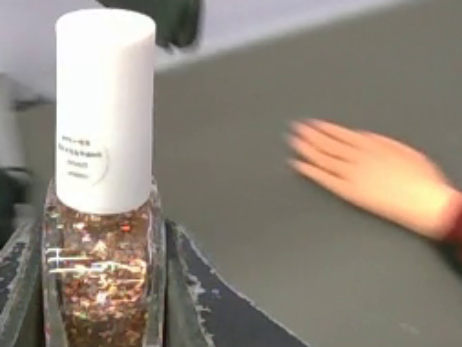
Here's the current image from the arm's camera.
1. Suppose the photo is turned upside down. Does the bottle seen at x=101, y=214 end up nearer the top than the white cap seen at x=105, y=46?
yes
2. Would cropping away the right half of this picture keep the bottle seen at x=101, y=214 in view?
yes
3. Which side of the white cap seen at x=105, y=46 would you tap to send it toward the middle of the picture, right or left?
left
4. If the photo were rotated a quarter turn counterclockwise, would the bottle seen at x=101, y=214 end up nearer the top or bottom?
bottom
